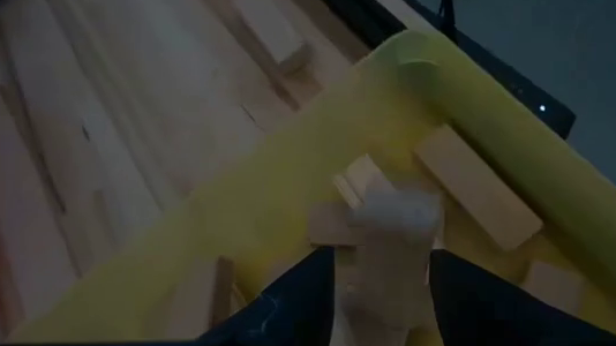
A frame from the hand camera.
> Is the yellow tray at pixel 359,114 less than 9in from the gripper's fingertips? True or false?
True.
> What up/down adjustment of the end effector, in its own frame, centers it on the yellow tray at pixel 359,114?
Up 1.0in.
